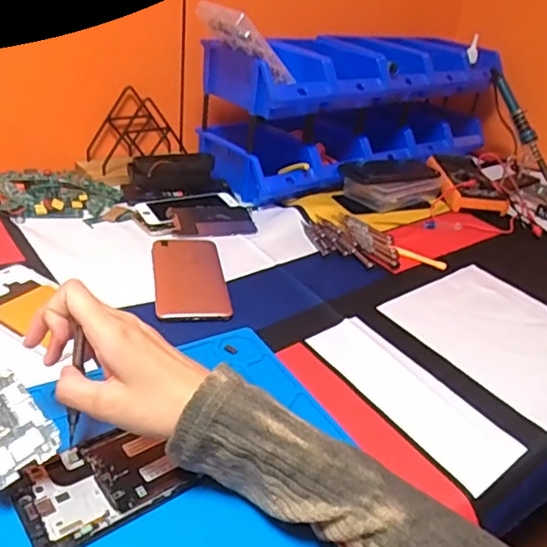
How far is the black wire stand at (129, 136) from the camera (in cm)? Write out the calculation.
Opposite edges: (152, 99), (103, 176)
True span parallel to the image plane ≈ 13.6 cm
Span in the image = √((152 - 103)² + (176 - 99)²) = 91 px
Focal length ≈ 570 px
Distance from the camera = focal length × true span / span in the image = 570 × 13.6 / 91 = 85.2 cm
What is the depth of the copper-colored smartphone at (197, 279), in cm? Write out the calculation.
Opposite edges: (154, 282), (226, 282)
True span parallel to the image plane ≈ 7.8 cm
Span in the image = 226 - 154 = 72 px
Distance from the camera = focal length × true span / span in the image = 570 × 7.8 / 72 = 61.8 cm
